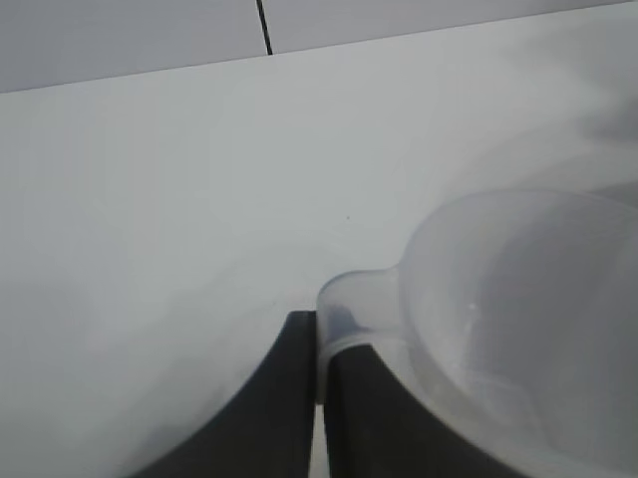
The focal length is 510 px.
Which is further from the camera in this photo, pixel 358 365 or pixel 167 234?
pixel 167 234

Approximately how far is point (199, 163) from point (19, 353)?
0.142m

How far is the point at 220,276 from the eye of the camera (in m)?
0.255

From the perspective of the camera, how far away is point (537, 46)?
370mm

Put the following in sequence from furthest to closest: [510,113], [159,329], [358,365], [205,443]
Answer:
[510,113] > [159,329] > [358,365] > [205,443]

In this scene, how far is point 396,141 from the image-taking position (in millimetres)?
311

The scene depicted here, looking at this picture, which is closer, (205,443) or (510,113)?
(205,443)

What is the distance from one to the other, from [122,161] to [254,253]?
130 mm

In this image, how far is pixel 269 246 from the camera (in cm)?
26.4

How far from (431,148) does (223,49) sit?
0.637ft

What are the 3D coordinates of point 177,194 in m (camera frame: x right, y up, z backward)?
(-0.087, 0.018, -0.303)

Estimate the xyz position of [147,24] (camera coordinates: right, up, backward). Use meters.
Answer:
(-0.130, 0.147, -0.379)

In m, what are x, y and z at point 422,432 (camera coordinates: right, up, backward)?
(0.013, -0.029, -0.071)

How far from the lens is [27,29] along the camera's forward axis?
37.6cm

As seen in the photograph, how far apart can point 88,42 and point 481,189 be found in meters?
0.306

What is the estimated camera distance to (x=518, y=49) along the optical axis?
37.0cm

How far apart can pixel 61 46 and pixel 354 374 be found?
0.394 m

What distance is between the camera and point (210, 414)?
206 millimetres

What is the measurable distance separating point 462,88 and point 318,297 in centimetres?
18.9

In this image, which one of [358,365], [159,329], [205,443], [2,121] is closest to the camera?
[205,443]

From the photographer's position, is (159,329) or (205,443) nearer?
(205,443)

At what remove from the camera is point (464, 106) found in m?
0.328

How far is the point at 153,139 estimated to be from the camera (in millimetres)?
346
